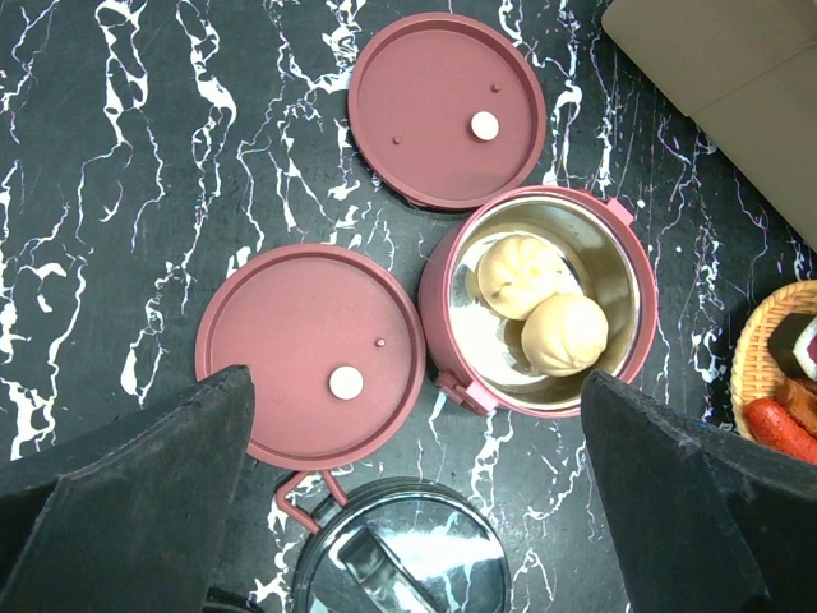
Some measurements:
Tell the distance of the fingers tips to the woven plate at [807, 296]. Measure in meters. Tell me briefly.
Right now, the woven plate at [807, 296] is 0.436 m from the gripper tips.

